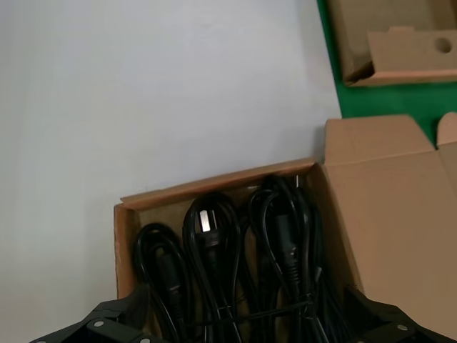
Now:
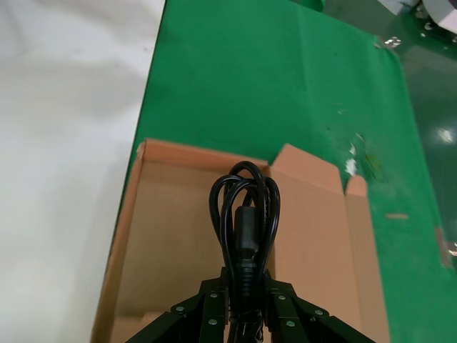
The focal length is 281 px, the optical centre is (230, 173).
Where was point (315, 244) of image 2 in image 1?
out of view
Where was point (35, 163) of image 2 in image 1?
out of view
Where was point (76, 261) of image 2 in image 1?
[294, 24]
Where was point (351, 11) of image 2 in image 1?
out of view
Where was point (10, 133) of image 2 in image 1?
out of view
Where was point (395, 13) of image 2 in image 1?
out of view
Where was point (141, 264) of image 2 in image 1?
[348, 20]
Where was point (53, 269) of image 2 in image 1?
[279, 32]
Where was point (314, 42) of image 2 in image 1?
out of view
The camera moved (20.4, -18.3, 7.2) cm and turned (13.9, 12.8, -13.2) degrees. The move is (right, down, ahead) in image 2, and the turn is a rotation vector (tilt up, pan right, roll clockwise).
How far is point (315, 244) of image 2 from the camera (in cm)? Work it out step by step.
Same point in image 1: out of view, so can't triangulate
Depth by eye: about 40.6 cm
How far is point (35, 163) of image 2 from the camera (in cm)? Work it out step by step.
Same point in image 1: out of view, so can't triangulate
Depth by eye: about 34.5 cm
